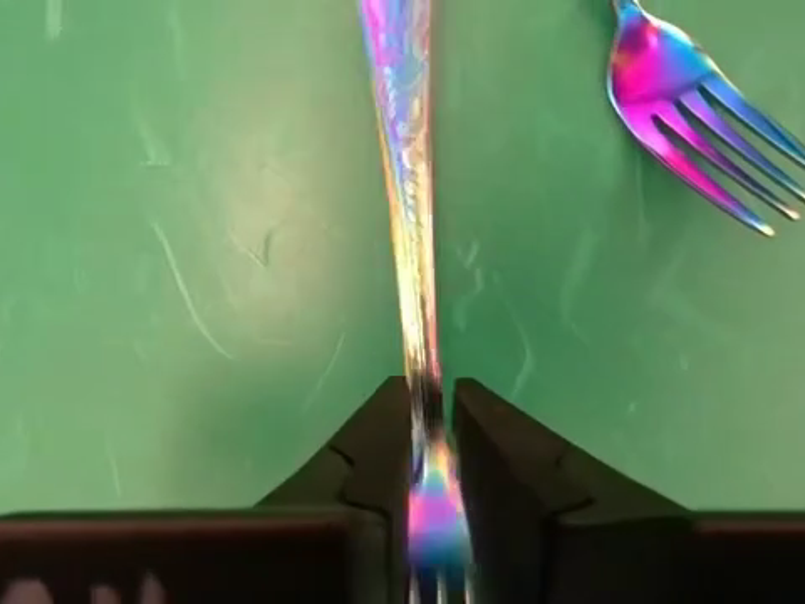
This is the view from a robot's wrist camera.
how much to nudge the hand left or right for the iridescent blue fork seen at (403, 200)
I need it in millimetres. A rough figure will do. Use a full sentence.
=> Measured sideways from the fingers, the position of the iridescent blue fork seen at (403, 200) is 5 mm to the left.
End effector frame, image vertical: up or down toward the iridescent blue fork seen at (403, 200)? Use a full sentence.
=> To point right at the iridescent blue fork seen at (403, 200), the image-frame shift for the gripper is up.
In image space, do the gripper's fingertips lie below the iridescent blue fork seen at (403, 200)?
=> Yes.
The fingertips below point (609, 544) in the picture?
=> No.
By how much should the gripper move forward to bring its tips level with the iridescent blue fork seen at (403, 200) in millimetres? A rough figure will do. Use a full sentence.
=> The fingertips would draw even with the iridescent blue fork seen at (403, 200) after a forward move of 31 mm.
